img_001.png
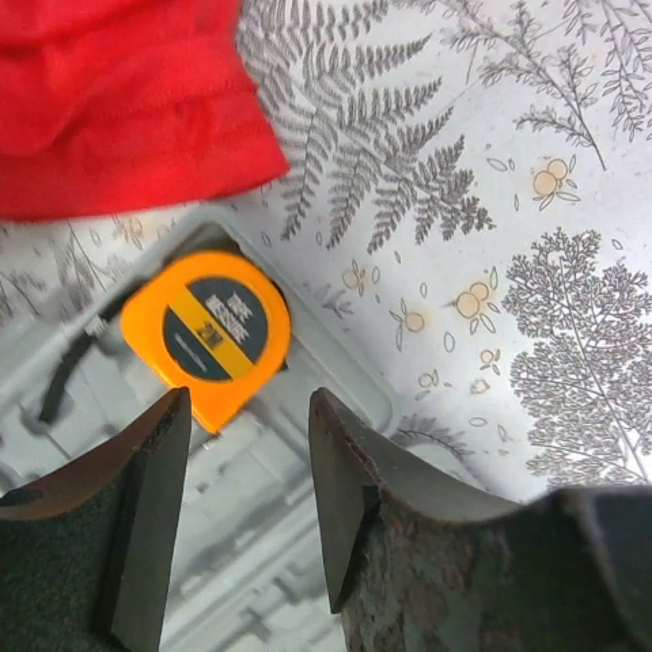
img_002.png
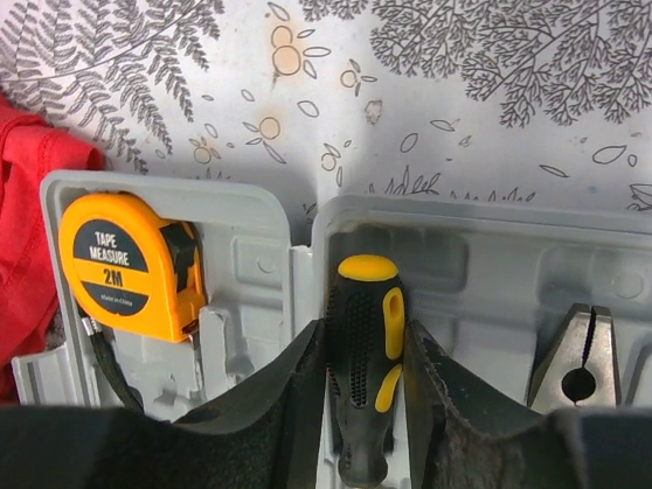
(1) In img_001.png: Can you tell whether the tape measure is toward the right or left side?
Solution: left
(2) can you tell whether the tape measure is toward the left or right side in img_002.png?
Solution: left
